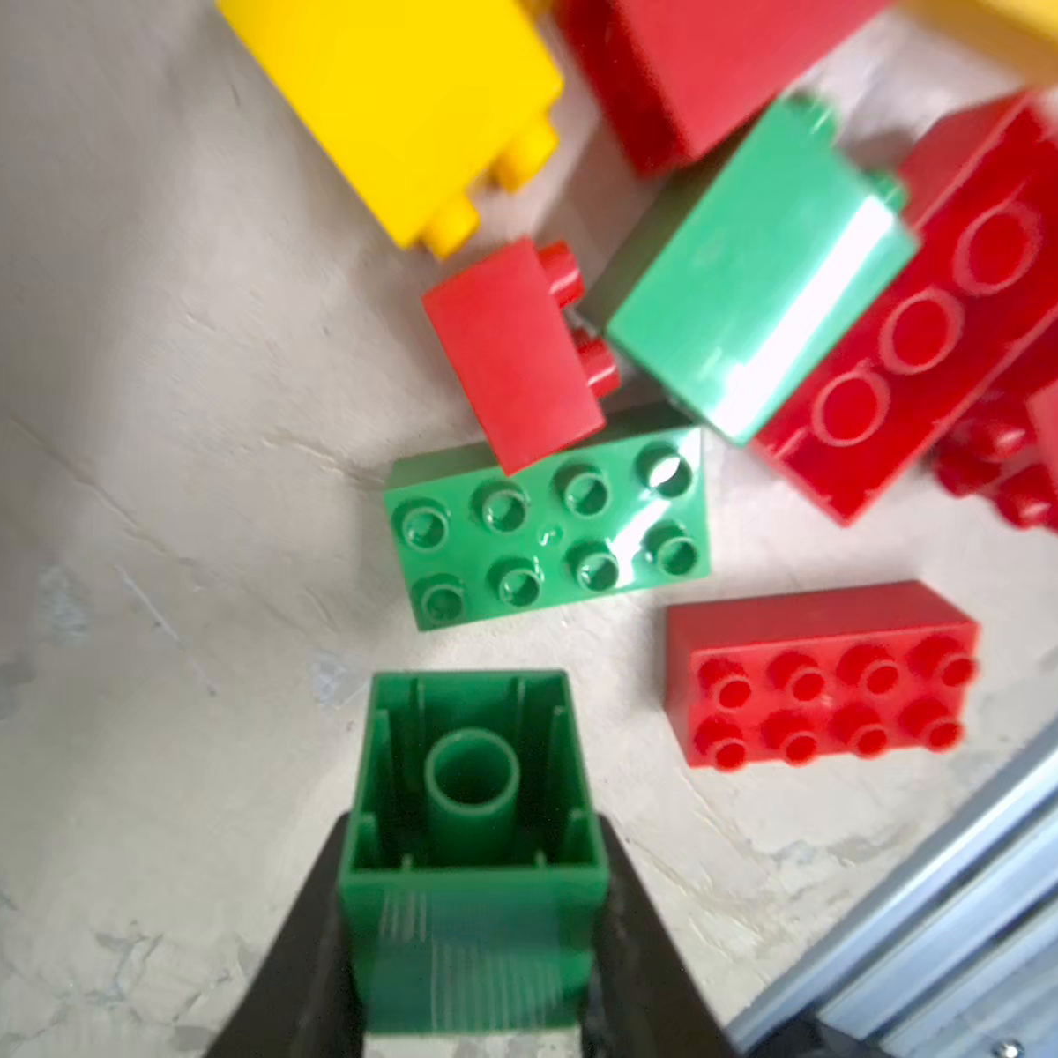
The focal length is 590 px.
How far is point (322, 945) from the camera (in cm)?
6.4
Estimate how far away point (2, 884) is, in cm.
18.0
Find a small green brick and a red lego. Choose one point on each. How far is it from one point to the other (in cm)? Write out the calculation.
Small green brick: pixel (591, 526), depth ≈ 12.3 cm
Red lego: pixel (1025, 218), depth ≈ 10.1 cm
Gap across the image ≈ 8.7 cm
Depth gap = 12.3 - 10.1 = 2.2 cm
Distance = √(gap across the image² + depth gap²) = √(8.7² + 2.2²) = 9.0 cm
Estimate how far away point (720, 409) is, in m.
0.101
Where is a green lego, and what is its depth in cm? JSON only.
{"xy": [773, 240], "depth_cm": 9.2}
